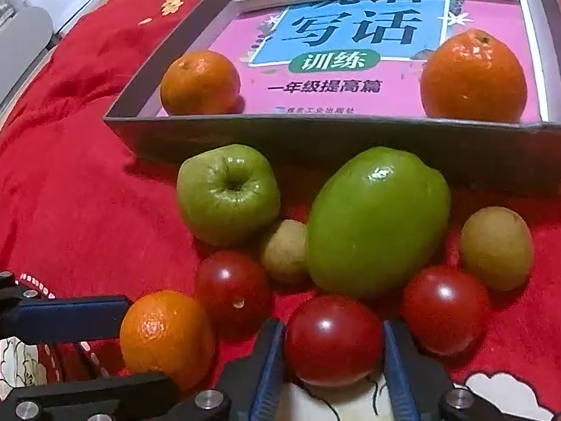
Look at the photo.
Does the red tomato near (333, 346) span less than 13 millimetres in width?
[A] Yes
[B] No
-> B
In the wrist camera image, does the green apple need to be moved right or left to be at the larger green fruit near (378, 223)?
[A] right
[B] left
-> A
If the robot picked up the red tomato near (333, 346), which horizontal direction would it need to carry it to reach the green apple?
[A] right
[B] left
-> B
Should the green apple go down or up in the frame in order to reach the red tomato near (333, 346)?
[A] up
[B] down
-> B
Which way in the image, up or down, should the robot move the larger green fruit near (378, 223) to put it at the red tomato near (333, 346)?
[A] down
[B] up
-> A
